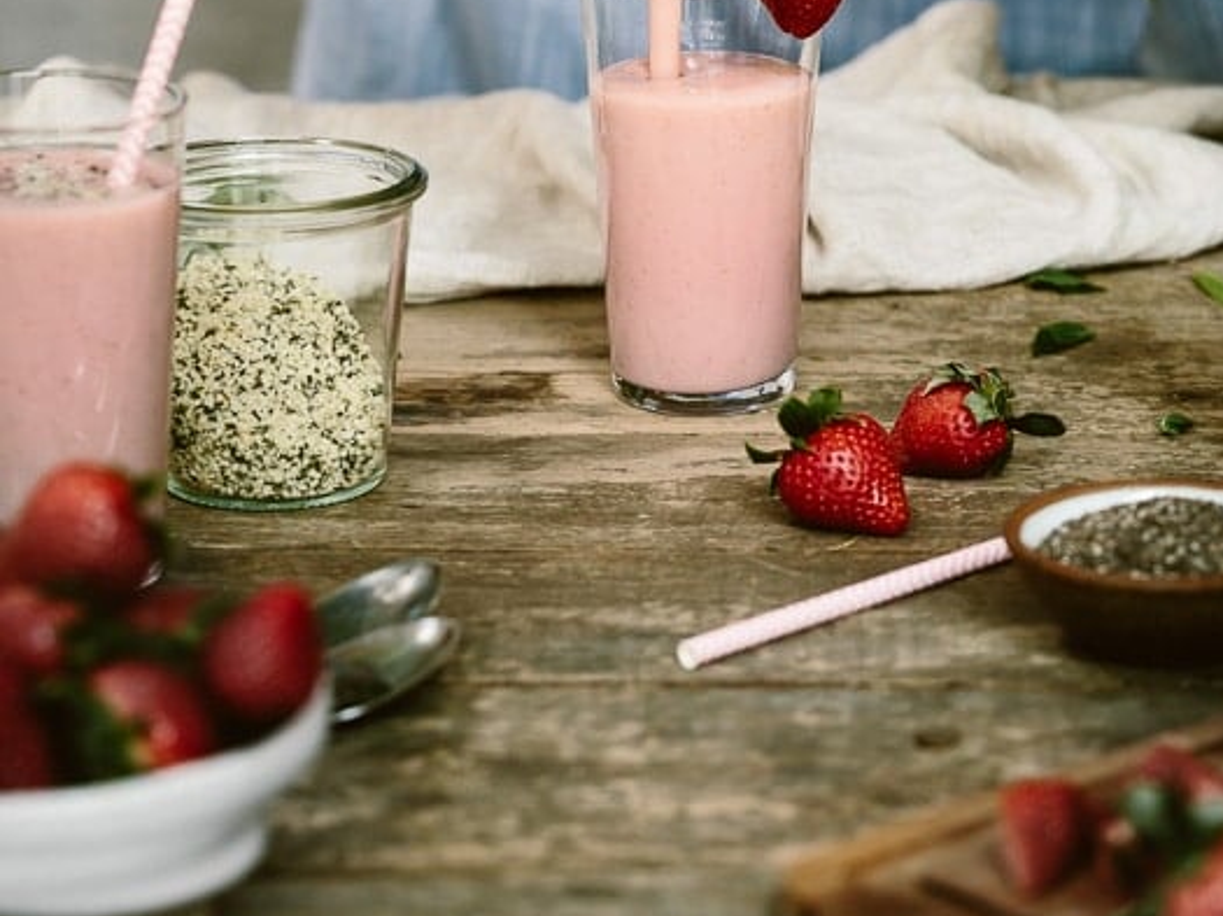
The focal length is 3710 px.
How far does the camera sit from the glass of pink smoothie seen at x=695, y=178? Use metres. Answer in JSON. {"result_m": 1.141}
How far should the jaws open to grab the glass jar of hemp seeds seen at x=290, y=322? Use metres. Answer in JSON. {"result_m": 0.064}
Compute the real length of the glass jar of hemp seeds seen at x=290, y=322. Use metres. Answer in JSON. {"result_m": 0.107}
